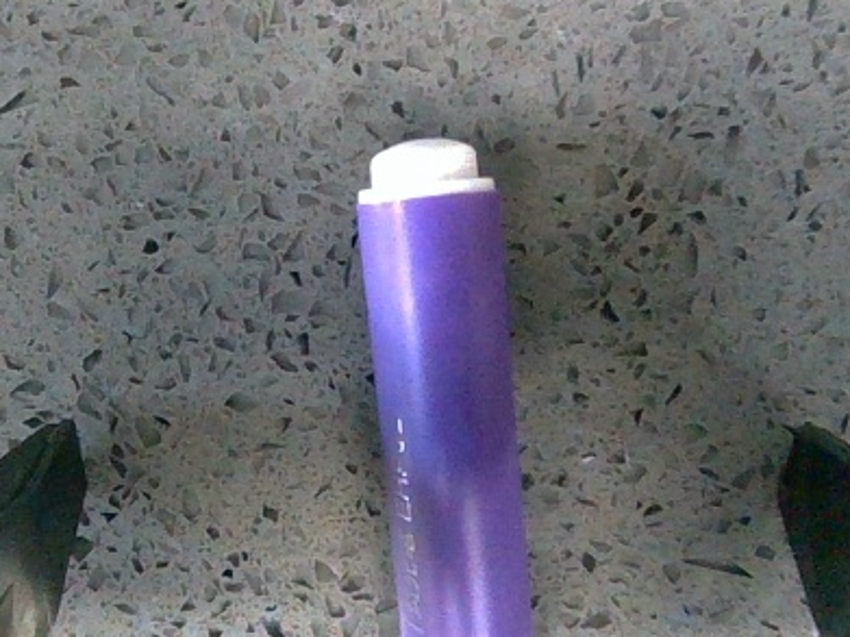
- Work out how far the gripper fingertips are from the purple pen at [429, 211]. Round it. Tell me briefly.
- It's 0.03m.
